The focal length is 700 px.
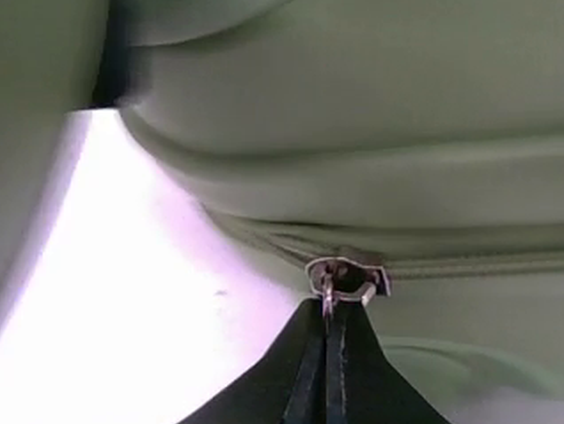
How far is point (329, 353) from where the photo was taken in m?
0.11

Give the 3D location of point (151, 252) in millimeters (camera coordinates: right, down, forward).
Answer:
(-58, 18, 322)

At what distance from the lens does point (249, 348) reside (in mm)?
272

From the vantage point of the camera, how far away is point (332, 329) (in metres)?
0.12

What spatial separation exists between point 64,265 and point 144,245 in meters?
0.04

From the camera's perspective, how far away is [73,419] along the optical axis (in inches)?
11.30

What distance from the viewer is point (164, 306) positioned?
302 mm

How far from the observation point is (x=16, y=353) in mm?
321

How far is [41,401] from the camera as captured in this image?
0.981 feet

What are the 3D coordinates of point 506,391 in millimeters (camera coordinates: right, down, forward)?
(68, 54, 205)

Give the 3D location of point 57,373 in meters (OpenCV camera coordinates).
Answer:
(-0.094, 0.068, 0.305)

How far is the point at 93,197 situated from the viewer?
360mm

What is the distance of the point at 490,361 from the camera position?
0.20 meters
